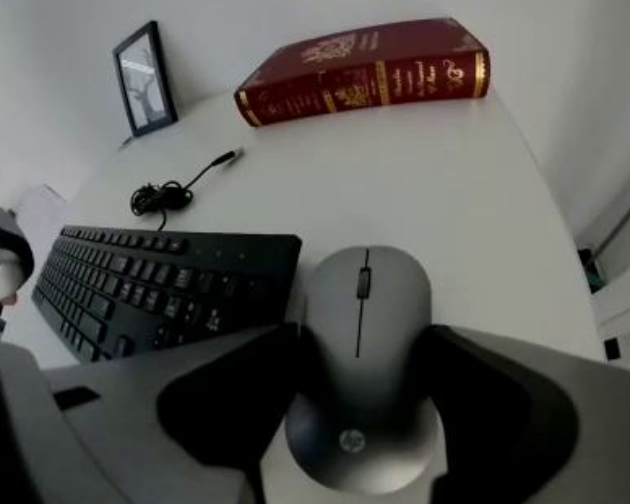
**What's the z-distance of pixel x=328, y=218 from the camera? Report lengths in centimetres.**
16.9 centimetres or so.

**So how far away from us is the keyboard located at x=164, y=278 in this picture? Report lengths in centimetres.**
Its depth is about 16.2 centimetres.

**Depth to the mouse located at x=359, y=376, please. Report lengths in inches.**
Roughly 3.5 inches.

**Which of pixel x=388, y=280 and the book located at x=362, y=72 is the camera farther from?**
The book located at x=362, y=72 is further away.

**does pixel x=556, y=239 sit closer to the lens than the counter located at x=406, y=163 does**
Yes.

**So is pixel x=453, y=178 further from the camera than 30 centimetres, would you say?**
No.

